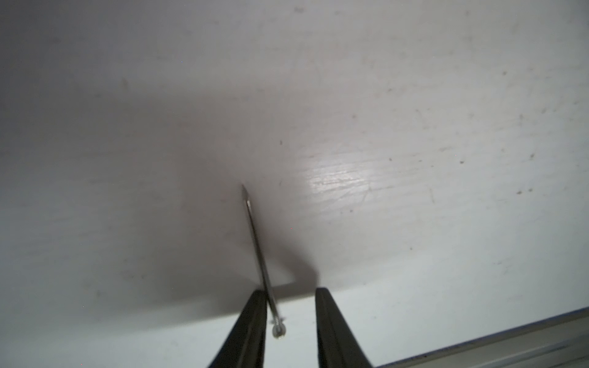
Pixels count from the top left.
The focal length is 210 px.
Query: Find the depth of the single nail at (258,248).
(A) 40.4 centimetres
(B) 12.9 centimetres
(C) 22.8 centimetres
(D) 7.3 centimetres
Result: (D) 7.3 centimetres
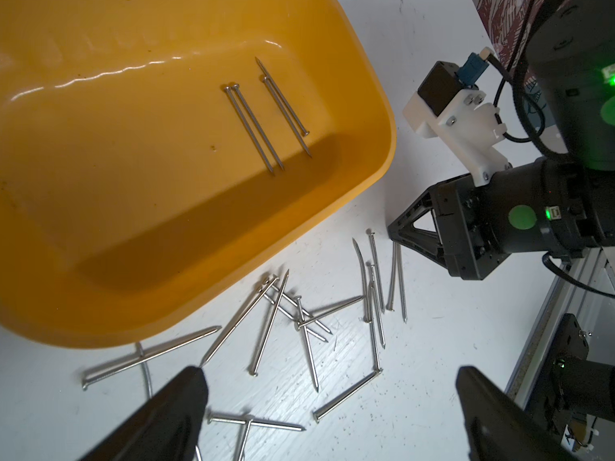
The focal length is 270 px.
Query: Find the depth of the box at (138,156).
(A) 49.9 centimetres
(B) 19.3 centimetres
(C) 31.0 centimetres
(D) 80.1 centimetres
Result: (B) 19.3 centimetres
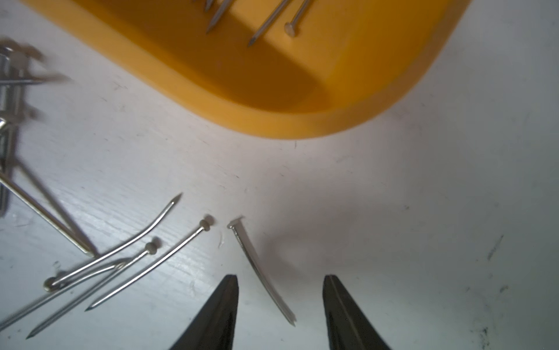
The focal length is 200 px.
Query: Find the depth of the desktop at (438,211).
(A) 13.7 centimetres
(B) 9.4 centimetres
Result: (A) 13.7 centimetres
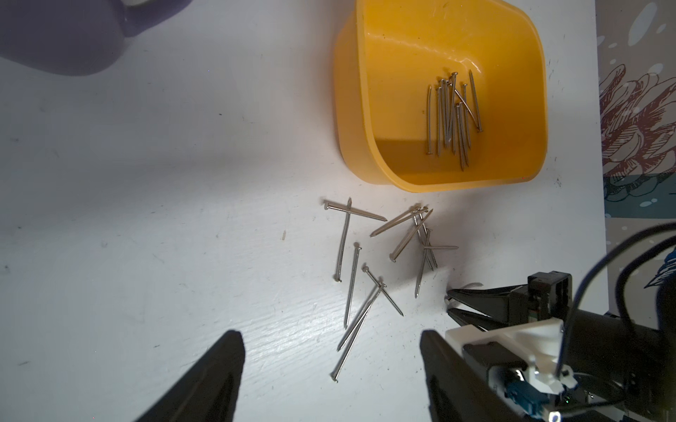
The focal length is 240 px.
Query: Find the depth of point (567,114).
(A) 71.4 centimetres
(B) 42.5 centimetres
Result: (B) 42.5 centimetres
